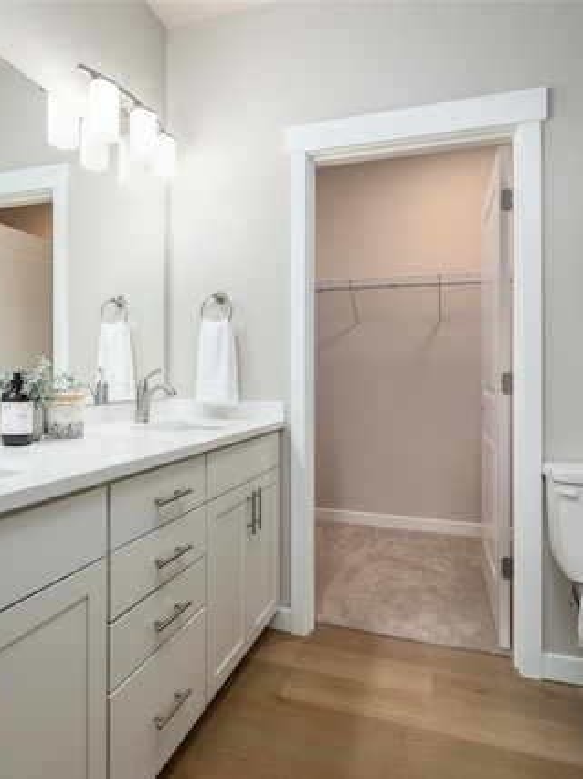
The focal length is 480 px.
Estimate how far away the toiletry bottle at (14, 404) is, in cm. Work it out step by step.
Opposite edges: (16, 371), (16, 446)
True span: about 20.8 cm
Apparent span = 446 - 371 = 75 px
Distance from the camera = focal length * true span / apparent span = 480 * 20.8 / 75 = 133.1 cm
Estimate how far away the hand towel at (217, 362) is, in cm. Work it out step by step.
Opposite edges: (220, 319), (216, 407)
True span: about 38.3 cm
Apparent span = sqrt((220 - 216)^2 + (407 - 319)^2) = 88 px
Distance from the camera = focal length * true span / apparent span = 480 * 38.3 / 88 = 208.9 cm
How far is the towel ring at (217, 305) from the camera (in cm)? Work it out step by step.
Opposite edges: (200, 306), (233, 306)
True span: about 14.9 cm
Apparent span = 233 - 200 = 33 px
Distance from the camera = focal length * true span / apparent span = 480 * 14.9 / 33 = 216.7 cm
